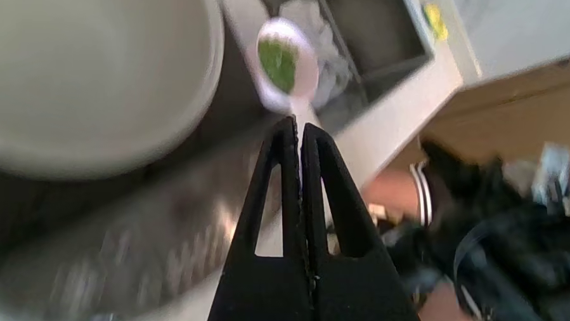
> How much distance separates the camera from pixel 493,259?
(a) 23 cm
(b) 105 cm
(c) 49 cm
(c)
> From the camera's point of view, is pixel 385,127 more than 100 cm away?
(a) No
(b) Yes
(a)
> Estimate depth: pixel 51,299.
(a) 21 cm
(b) 10 cm
(c) 5 cm
(a)
